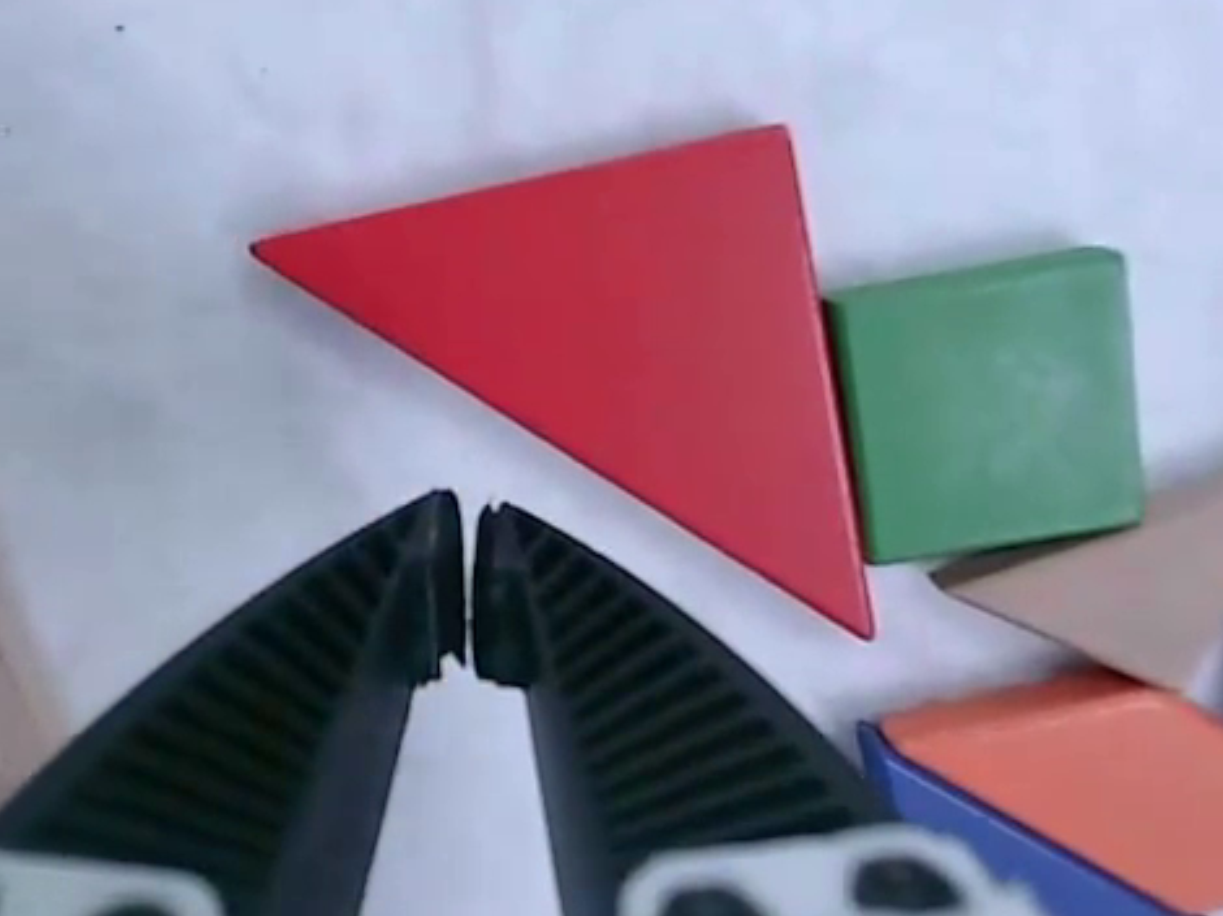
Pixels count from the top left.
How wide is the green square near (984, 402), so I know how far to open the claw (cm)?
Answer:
roughly 3.7 cm
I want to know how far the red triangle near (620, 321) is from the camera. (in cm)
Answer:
Around 15.8 cm.
